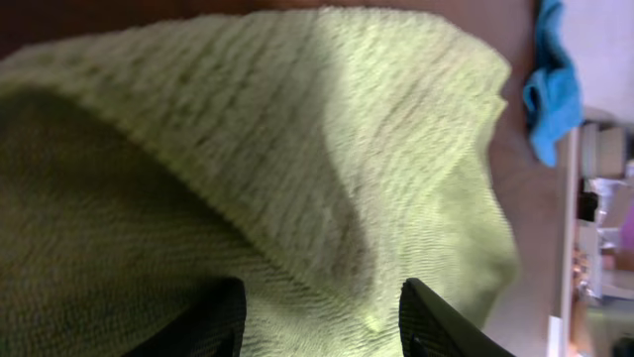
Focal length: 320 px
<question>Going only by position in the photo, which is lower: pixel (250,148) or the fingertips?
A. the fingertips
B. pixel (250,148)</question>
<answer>A</answer>
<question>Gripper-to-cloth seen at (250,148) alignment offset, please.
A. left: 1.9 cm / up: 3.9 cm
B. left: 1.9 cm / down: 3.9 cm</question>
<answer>A</answer>
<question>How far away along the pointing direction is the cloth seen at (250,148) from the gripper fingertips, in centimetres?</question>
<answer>1.8 cm.</answer>
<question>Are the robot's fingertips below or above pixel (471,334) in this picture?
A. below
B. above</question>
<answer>B</answer>
